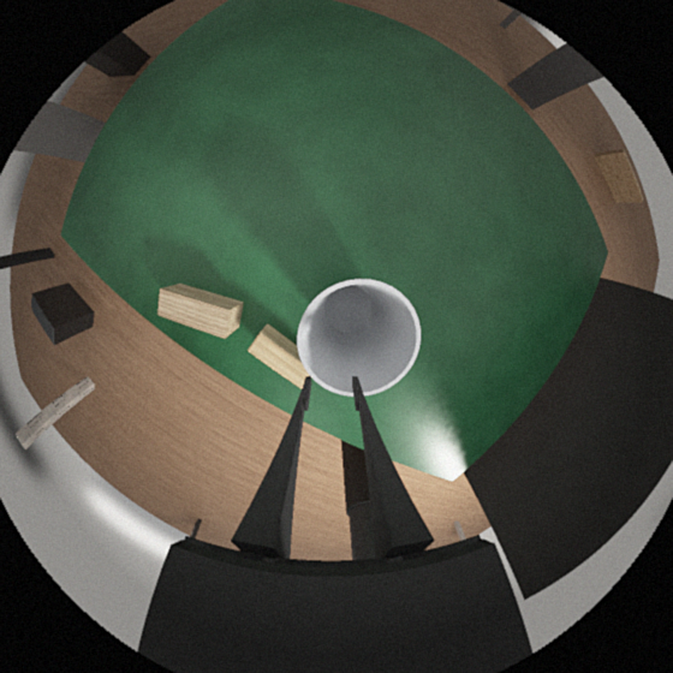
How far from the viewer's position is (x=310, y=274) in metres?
0.246

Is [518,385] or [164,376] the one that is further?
[164,376]

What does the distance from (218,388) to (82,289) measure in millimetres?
1485

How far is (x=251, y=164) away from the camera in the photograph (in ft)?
0.654

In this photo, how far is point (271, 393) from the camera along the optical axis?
0.961ft

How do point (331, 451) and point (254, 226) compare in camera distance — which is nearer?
point (254, 226)

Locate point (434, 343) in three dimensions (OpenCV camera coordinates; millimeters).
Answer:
(124, 8, 277)

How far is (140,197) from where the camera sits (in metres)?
0.195

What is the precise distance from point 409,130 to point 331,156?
4.10 inches

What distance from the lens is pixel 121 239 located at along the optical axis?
0.693 ft

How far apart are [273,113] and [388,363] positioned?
308mm

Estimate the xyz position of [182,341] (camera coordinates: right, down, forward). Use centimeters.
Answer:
(-20.8, 0.7, 26.5)

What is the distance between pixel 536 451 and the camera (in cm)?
32.6

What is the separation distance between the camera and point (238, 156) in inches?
7.66

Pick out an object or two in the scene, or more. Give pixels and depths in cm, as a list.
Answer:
- block (279,355): 23.9 cm
- cup (358,337): 24.9 cm

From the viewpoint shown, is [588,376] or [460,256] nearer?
[460,256]

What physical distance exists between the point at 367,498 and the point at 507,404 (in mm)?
313

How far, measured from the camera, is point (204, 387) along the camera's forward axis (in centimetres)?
128.7
